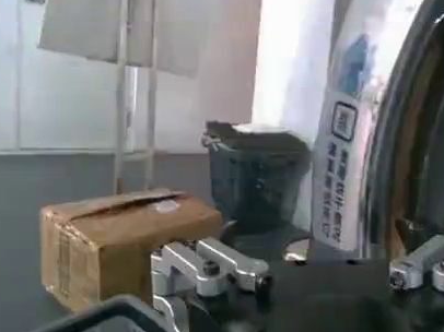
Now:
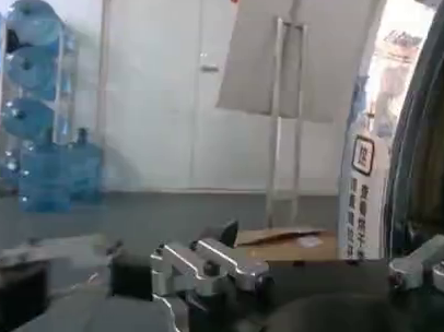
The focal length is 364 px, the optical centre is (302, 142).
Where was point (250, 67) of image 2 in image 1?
[87, 0]
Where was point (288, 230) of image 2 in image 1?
[141, 196]
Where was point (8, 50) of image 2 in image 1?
out of view
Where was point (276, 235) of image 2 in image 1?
[127, 202]
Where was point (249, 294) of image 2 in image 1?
on the gripper
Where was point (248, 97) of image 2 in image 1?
[86, 39]
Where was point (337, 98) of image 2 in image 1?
[198, 48]
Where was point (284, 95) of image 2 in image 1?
[134, 40]
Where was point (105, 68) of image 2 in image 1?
out of view
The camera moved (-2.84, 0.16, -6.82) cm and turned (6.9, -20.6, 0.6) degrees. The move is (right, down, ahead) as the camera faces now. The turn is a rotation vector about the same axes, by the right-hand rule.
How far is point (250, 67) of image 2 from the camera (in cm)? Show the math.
Match in image 1: (87, 0)
Lens distortion: small
Without the rotation = (87, 0) rotated by (-6.9, 20.6, -0.6) degrees = (241, 64)
Parallax in x = 241 − 250 = -9 px, too small to triangulate
Depth ≈ 133.1 cm
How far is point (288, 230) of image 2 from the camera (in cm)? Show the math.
Match in image 1: (141, 196)
Lens distortion: small
Without the rotation = (141, 196) rotated by (-6.9, 20.6, -0.6) degrees = (280, 237)
Parallax in x = 280 − 288 = -8 px, too small to triangulate
Depth ≈ 114.6 cm
